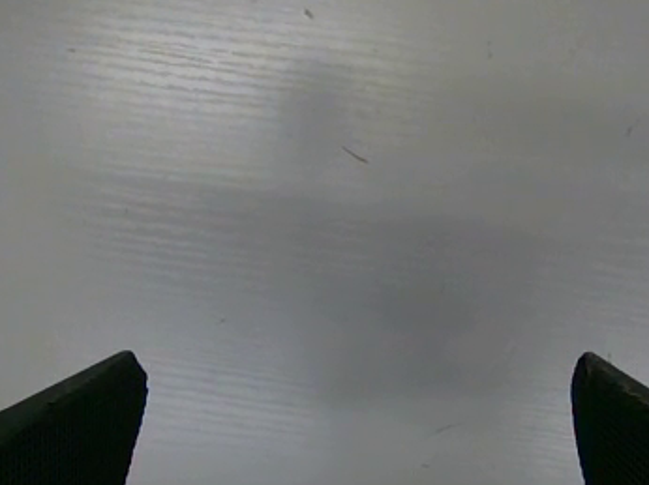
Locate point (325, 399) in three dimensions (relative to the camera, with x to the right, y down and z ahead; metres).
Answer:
(0.001, 0.070, 0.324)

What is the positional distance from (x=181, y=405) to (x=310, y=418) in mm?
56

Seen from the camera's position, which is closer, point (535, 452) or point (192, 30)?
point (192, 30)

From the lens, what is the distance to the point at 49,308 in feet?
1.031

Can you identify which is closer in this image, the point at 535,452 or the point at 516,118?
the point at 516,118

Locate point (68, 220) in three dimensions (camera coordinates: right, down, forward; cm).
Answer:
(-10.3, -0.9, 30.8)

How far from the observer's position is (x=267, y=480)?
0.330 metres

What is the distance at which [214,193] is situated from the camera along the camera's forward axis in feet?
1.007

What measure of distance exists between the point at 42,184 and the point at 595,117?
0.748 feet

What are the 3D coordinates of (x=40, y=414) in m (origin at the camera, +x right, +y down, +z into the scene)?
(-0.041, 0.025, 0.108)

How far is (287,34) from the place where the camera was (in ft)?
0.975

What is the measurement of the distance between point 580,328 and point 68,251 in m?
0.221

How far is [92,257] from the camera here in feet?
1.020

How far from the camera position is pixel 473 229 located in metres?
0.311

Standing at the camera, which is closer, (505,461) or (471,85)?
(471,85)

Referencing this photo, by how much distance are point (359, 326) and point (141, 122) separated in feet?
0.401

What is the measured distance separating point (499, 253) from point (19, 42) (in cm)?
21.0

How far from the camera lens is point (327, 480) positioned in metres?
0.330

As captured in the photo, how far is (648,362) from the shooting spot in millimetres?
322

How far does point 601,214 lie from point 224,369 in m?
0.176

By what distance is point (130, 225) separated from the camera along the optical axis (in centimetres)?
30.9
